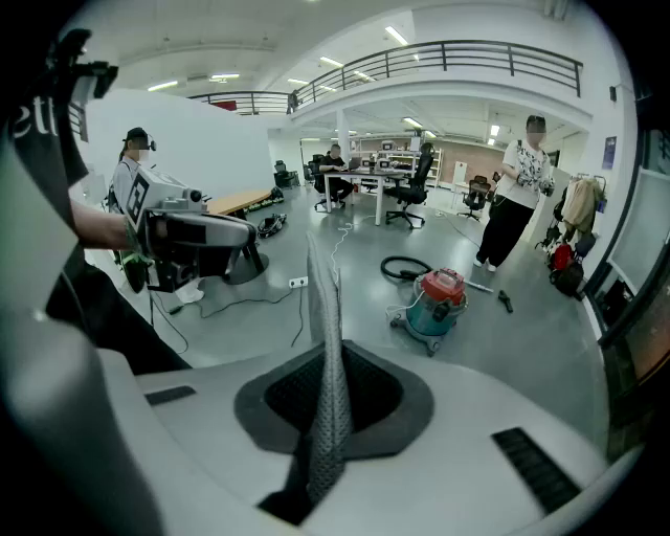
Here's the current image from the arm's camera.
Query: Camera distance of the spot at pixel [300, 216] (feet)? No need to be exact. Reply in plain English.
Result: Along the camera's viewing axis, the spot at pixel [300, 216] is 10 feet out.
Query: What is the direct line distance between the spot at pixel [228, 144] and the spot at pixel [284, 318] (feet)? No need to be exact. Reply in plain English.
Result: The real-world distance between the spot at pixel [228, 144] and the spot at pixel [284, 318] is approximately 13 feet.
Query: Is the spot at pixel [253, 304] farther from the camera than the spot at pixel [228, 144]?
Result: No.
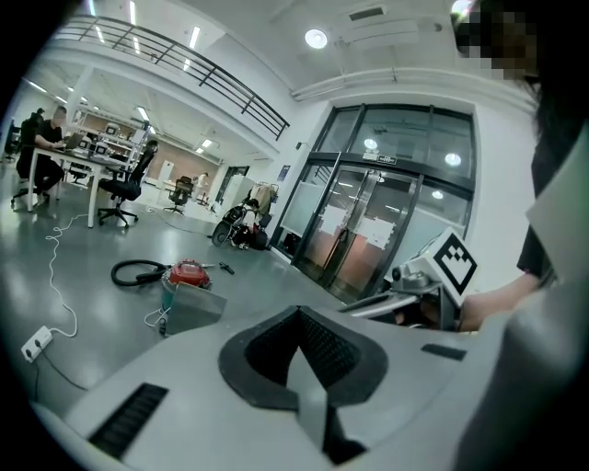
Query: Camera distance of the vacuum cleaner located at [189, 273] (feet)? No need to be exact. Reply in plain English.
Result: Along the camera's viewing axis, the vacuum cleaner located at [189, 273] is 2 feet out.
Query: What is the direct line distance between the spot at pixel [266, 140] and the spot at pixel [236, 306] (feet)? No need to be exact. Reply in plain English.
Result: The real-world distance between the spot at pixel [266, 140] and the spot at pixel [236, 306] is approximately 13 feet.
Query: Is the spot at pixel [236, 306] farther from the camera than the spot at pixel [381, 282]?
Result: No.
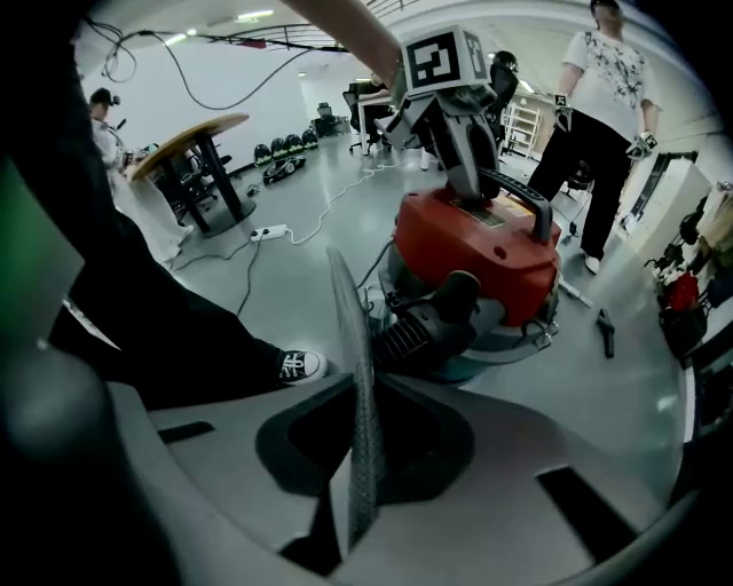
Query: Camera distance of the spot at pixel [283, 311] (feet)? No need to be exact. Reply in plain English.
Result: Along the camera's viewing axis, the spot at pixel [283, 311] is 2 feet out.
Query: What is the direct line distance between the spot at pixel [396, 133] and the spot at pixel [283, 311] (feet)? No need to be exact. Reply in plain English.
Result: The real-world distance between the spot at pixel [396, 133] and the spot at pixel [283, 311] is approximately 2 feet.
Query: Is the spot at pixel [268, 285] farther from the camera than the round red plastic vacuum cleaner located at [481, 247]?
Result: Yes.
